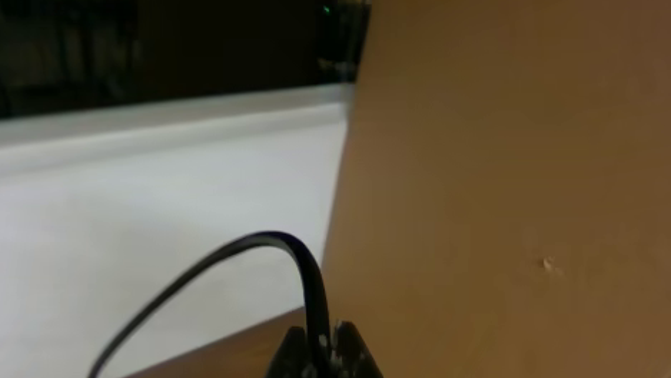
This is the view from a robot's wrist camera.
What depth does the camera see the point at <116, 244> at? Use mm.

489 millimetres

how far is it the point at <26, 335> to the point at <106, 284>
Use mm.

97 millimetres

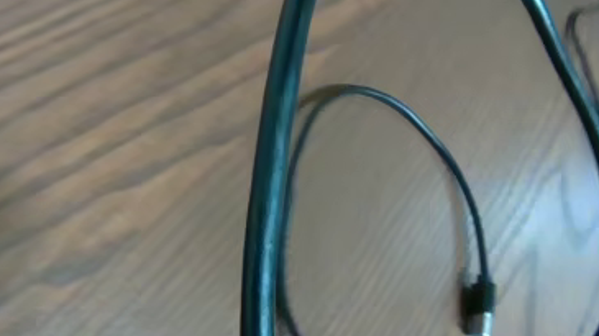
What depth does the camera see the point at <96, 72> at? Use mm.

216 millimetres

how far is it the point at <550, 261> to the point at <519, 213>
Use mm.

39 millimetres

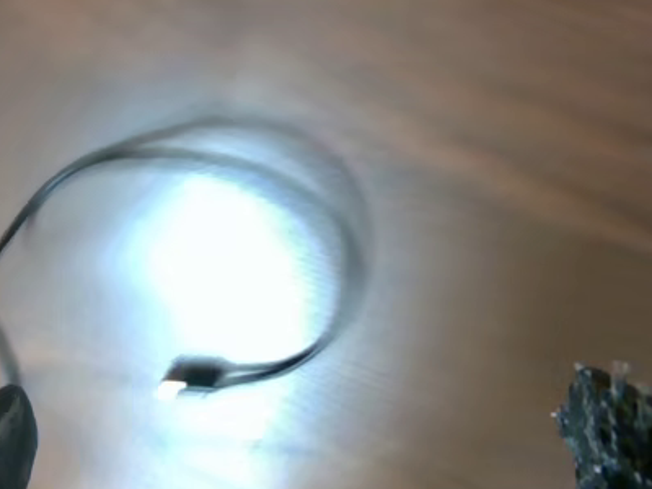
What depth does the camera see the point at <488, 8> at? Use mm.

211 millimetres

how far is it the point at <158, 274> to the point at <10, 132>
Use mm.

107 millimetres

